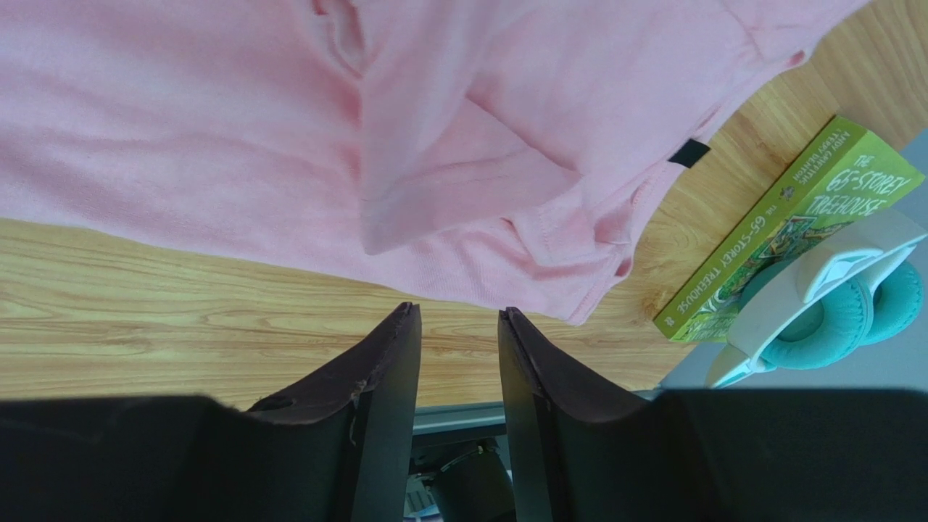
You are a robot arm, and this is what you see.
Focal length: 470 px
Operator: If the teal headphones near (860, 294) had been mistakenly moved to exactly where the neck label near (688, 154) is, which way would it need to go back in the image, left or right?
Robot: right
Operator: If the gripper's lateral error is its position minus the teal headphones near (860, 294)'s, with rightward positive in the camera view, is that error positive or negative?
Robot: negative
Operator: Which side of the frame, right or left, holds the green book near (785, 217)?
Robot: right
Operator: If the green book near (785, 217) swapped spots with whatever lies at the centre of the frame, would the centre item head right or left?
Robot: right
